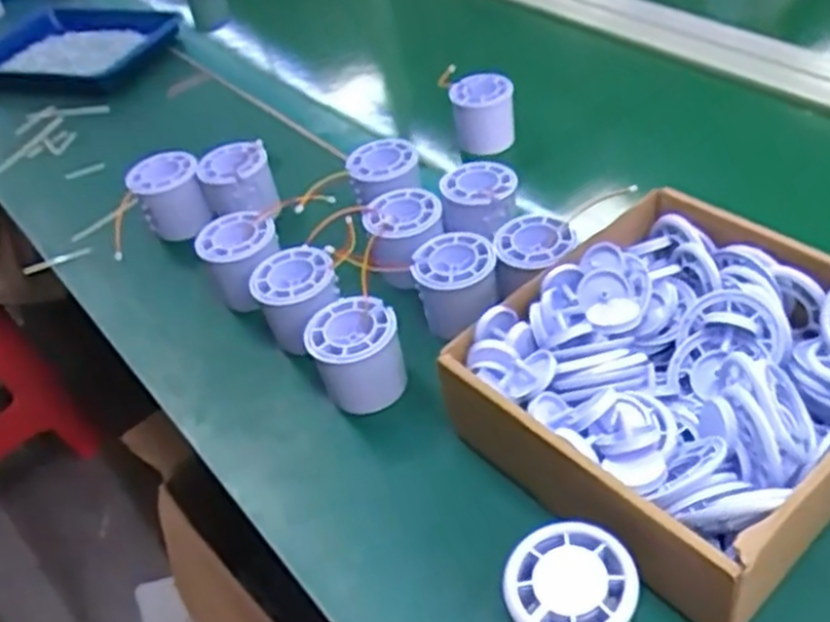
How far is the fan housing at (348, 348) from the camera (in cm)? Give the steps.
Opposite edges: (354, 295), (354, 415)
Physical size: about 7.6 cm
Size in the image = 415 - 295 = 120 px
Focal length: about 810 px
Distance from the camera = focal length * physical size / size in the image = 810 * 7.6 / 120 = 51.3 cm
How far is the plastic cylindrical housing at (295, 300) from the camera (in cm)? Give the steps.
Opposite edges: (297, 246), (297, 355)
Physical size: about 7.5 cm
Size in the image = 355 - 246 = 109 px
Distance from the camera = focal length * physical size / size in the image = 810 * 7.5 / 109 = 55.7 cm
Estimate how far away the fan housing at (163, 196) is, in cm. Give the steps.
Opposite edges: (157, 153), (183, 241)
Physical size: about 7.7 cm
Size in the image = sqrt((183 - 157)^2 + (241 - 153)^2) = 92 px
Distance from the camera = focal length * physical size / size in the image = 810 * 7.7 / 92 = 67.8 cm
